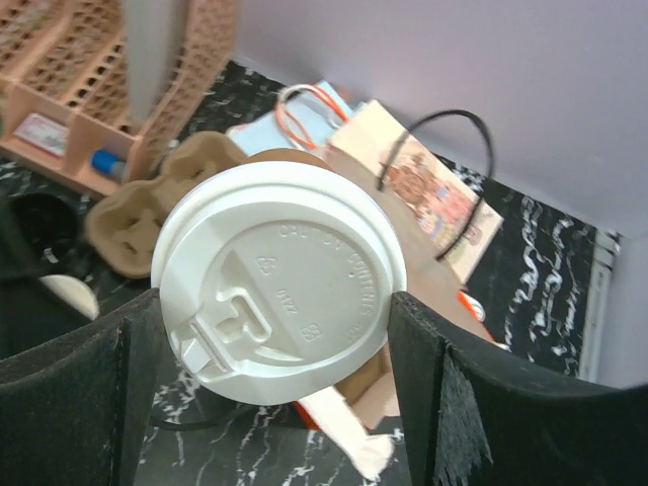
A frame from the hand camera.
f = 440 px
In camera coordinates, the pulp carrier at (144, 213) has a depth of 55 centimetres.
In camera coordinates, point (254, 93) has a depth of 68 centimetres.
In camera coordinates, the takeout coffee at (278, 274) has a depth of 14 centimetres.
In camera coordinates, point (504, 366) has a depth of 8 centimetres.
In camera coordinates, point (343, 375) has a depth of 16 centimetres.
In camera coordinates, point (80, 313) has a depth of 22 centimetres.
